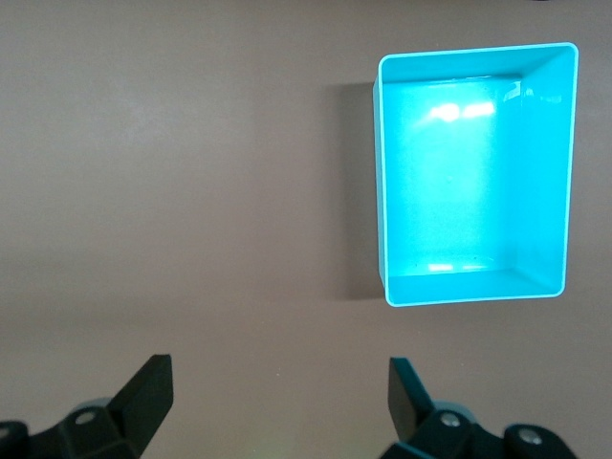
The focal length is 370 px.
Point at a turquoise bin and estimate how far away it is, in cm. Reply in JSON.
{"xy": [474, 123], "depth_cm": 55.8}
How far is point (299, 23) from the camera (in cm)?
53.3
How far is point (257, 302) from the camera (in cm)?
60.8
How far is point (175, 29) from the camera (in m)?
0.535
